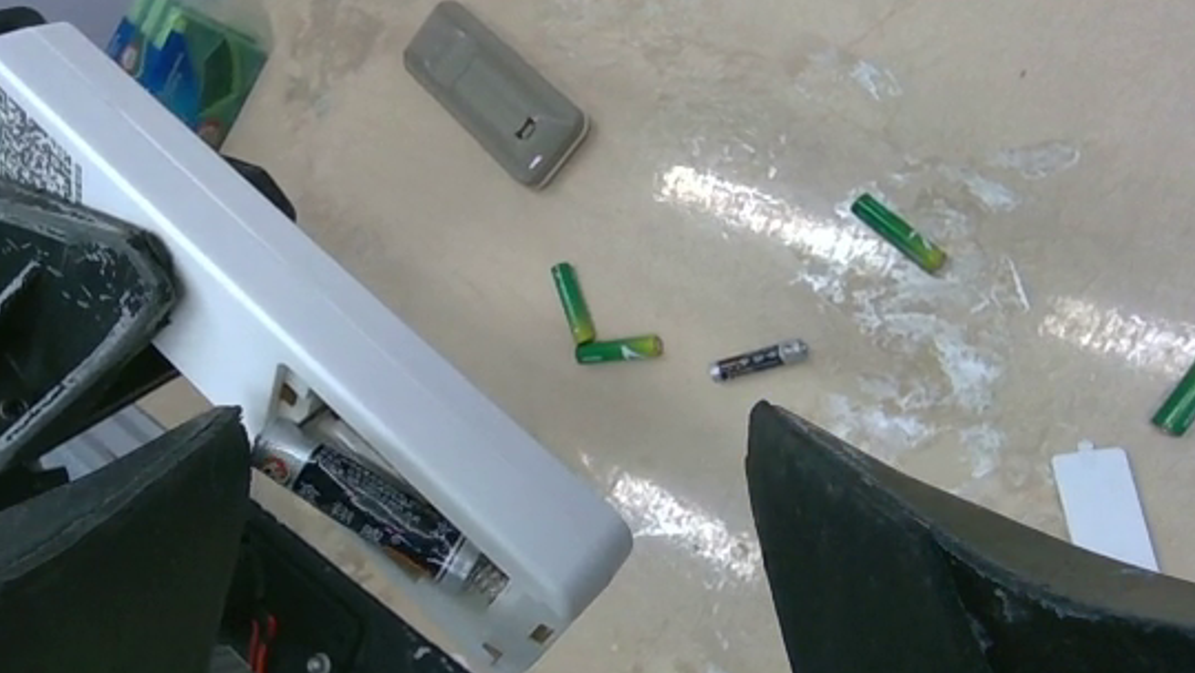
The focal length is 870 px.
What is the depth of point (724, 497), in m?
0.394
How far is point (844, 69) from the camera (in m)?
0.390
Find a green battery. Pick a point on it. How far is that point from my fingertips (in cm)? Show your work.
Where the fingertips would meet: pixel (498, 426), depth ≈ 14.9 cm
Green battery: pixel (870, 209), depth ≈ 36.9 cm
Forward = object depth - fingertip depth = 36.9 - 14.9 = 22.0 cm
Right of the fingertips ≈ 15.6 cm
Down from the fingertips ≈ -6.6 cm
Total distance = √(forward² + right² + down²) = √(22.0² + 15.6² + (-6.6)²) = 27.8 cm
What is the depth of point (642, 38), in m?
0.448
